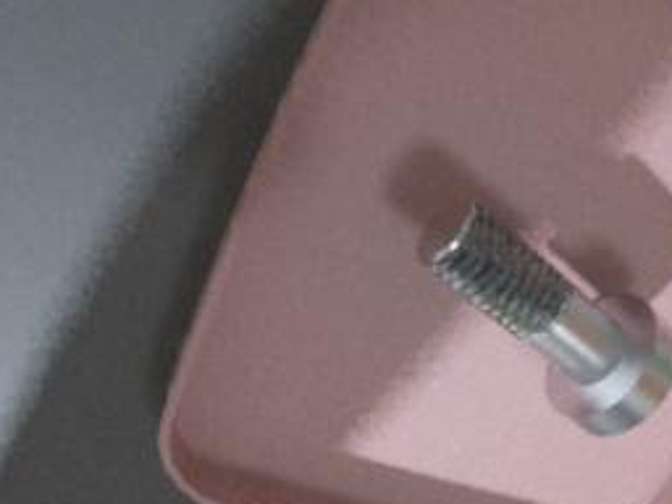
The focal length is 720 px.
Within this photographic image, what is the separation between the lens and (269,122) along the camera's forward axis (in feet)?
0.568

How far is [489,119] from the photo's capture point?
174mm

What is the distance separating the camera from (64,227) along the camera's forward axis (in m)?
0.178

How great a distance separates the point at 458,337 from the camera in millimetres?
196

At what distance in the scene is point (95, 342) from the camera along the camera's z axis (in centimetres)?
19.1

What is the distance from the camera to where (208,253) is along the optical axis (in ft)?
0.604

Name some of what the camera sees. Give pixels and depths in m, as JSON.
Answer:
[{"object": "bolt", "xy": [557, 321], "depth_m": 0.164}, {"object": "tray", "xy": [591, 153], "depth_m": 0.179}]
